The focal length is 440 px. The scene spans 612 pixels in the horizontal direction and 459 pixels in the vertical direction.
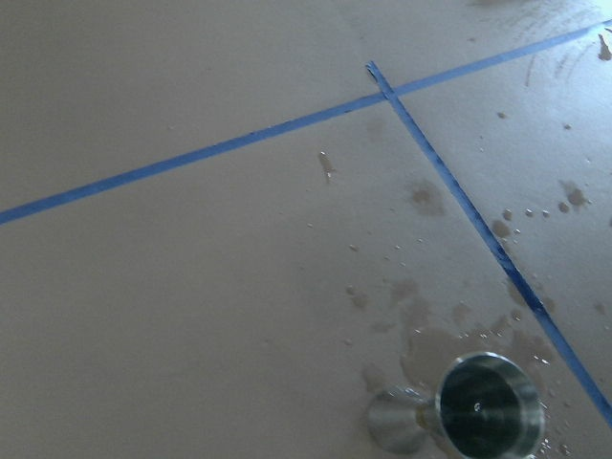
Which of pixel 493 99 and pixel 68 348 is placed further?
pixel 493 99

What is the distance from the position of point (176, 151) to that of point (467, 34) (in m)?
0.320

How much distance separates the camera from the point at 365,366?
0.989ft

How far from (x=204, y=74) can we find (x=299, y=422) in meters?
0.291

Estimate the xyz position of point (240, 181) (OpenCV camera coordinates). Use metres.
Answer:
(-0.052, -0.040, 0.348)

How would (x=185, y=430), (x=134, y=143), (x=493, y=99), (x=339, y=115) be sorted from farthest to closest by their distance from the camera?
(x=493, y=99) > (x=339, y=115) > (x=134, y=143) > (x=185, y=430)

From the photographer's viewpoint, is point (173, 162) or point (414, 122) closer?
point (173, 162)

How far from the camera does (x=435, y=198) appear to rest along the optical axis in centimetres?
36.7

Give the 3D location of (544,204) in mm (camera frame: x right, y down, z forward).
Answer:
(204, -24, 380)

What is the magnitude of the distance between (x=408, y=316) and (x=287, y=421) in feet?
0.366

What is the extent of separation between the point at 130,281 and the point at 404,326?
7.59 inches

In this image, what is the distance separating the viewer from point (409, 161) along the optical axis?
37.9 centimetres

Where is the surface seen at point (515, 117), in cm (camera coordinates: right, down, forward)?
(19.7, -10.8, 41.8)

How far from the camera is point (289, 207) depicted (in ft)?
1.128

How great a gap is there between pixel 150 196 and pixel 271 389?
16.5 centimetres

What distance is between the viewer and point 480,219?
364 mm

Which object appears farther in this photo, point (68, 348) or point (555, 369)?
point (555, 369)

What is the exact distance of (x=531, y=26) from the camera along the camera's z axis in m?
0.477

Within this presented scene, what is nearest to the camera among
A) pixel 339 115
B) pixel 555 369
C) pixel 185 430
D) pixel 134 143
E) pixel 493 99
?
pixel 185 430

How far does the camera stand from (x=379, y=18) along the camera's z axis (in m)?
0.448

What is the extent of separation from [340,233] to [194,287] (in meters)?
0.115

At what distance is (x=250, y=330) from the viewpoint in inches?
11.85

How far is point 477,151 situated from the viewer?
0.394 metres
